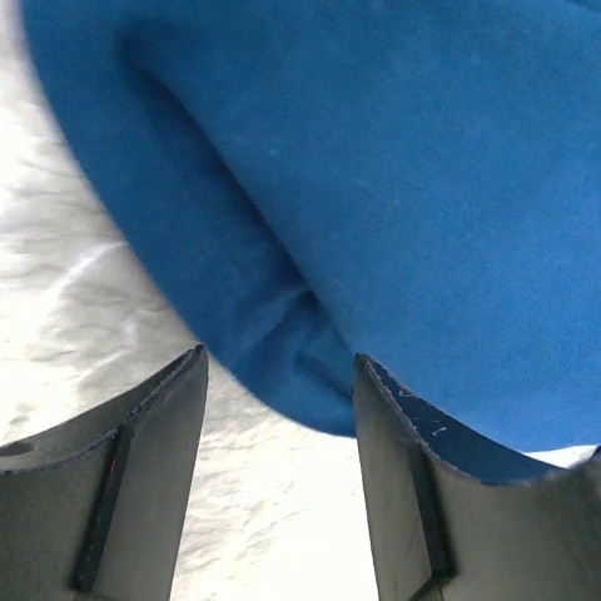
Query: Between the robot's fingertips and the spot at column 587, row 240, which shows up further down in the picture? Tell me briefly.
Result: The robot's fingertips are further down in the picture.
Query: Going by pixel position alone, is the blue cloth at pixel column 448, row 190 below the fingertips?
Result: No.
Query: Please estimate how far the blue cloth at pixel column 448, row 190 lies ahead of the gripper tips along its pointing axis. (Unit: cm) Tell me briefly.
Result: Roughly 5.9cm ahead of the tips.
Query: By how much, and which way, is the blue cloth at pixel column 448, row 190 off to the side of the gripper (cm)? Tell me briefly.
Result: About 5.8cm right.
